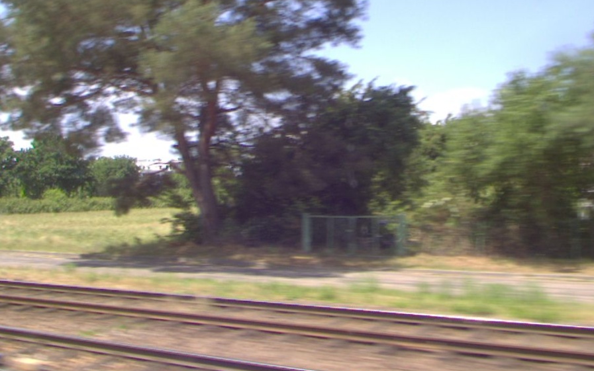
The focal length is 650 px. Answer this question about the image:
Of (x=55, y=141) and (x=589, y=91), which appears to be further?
(x=55, y=141)

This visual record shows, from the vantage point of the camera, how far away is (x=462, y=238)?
776 inches

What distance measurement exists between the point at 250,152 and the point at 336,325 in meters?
11.9

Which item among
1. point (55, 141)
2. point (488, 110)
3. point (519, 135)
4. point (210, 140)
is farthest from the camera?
point (210, 140)

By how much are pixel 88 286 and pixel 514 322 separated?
9.34m

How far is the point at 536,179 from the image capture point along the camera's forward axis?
1853 cm

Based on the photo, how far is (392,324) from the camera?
978 centimetres

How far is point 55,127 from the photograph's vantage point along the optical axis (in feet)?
70.5

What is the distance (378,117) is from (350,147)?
1788 mm

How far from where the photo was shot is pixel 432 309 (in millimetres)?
10564

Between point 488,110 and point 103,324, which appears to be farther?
point 488,110

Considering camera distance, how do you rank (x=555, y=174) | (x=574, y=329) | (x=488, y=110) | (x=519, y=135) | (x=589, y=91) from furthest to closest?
(x=488, y=110), (x=555, y=174), (x=519, y=135), (x=589, y=91), (x=574, y=329)

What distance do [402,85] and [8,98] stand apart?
13.7 metres

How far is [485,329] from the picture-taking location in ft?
29.8

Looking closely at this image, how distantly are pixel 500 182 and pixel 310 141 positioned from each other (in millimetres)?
7283

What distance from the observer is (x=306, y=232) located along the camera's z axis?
21.7 m

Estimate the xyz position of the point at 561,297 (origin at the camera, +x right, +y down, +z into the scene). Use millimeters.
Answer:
(5057, 2052, 12352)

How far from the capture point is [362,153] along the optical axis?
76.2 feet

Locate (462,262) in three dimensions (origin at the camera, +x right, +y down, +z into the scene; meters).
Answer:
(4.71, 2.10, 18.42)

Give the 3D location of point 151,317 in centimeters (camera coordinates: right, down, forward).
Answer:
(-235, 205, 1042)

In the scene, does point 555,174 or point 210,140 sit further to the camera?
point 210,140

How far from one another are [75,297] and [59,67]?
32.8 ft

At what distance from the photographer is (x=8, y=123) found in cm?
2344
